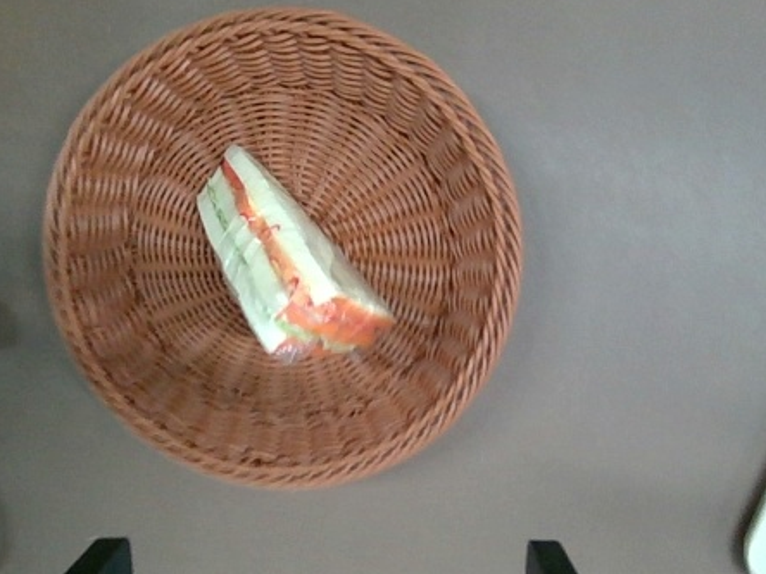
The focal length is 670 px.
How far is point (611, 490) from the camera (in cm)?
49.1
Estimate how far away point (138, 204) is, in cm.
44.4
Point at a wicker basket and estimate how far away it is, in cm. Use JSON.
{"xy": [102, 257], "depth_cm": 43.6}
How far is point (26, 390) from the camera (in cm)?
48.0
